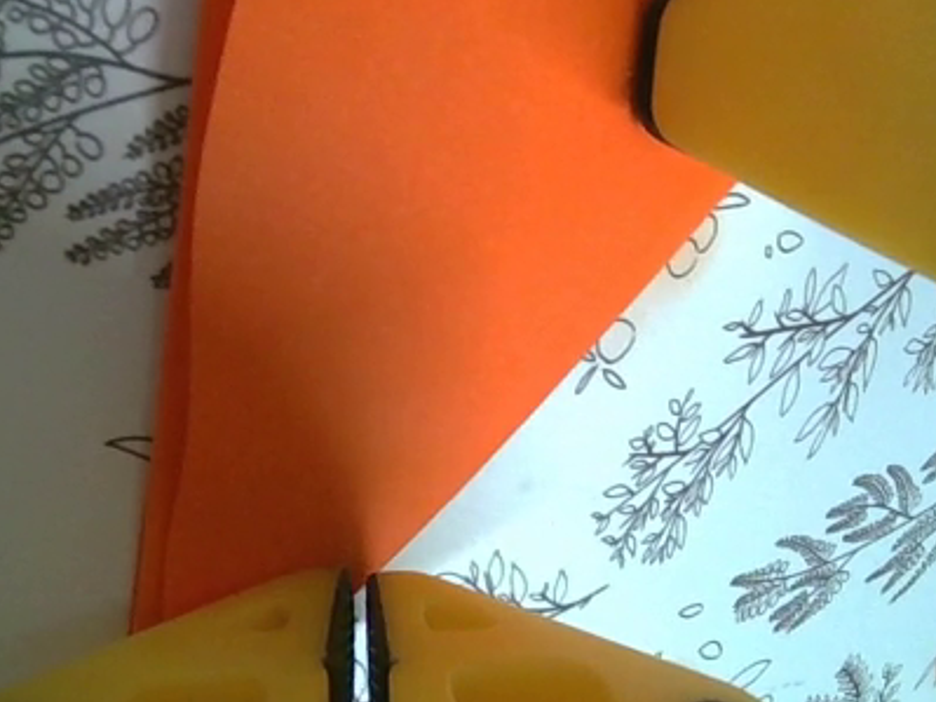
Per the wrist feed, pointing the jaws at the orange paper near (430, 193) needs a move up.
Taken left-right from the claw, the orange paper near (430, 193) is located 0.006 m right.
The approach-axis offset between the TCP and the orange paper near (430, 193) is 0.009 m.
